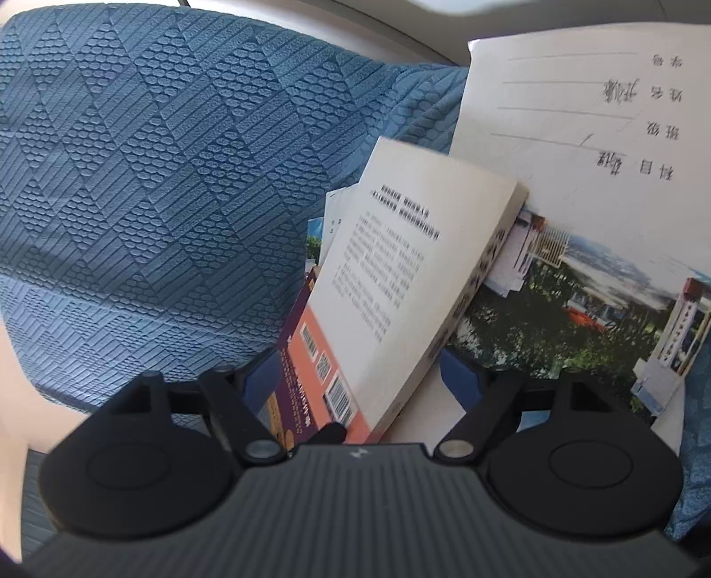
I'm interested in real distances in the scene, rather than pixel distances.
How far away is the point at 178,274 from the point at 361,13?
390 mm

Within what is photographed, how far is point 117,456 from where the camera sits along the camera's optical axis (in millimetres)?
46

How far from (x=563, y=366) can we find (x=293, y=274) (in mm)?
308

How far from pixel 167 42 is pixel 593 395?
0.36m

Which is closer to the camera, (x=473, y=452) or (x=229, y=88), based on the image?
(x=473, y=452)

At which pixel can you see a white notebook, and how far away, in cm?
(578, 134), 10.9 cm

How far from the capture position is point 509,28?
23.1 centimetres

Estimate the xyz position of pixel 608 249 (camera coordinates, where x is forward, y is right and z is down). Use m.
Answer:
(0.098, 0.092, -0.011)

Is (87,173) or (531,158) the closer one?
(531,158)

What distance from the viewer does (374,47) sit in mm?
355

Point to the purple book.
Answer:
(285, 374)

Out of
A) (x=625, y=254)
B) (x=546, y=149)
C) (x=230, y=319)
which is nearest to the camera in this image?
(x=625, y=254)

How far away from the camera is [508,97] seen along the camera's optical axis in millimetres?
142

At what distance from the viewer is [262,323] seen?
0.38m

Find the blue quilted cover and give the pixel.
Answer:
(156, 178)

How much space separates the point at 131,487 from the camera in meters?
0.04

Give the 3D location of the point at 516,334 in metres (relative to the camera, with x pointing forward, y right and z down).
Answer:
(0.130, 0.067, 0.024)

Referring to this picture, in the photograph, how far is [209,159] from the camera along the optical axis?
0.28 m

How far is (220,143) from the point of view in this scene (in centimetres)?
27.0

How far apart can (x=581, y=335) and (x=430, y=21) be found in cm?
37.1
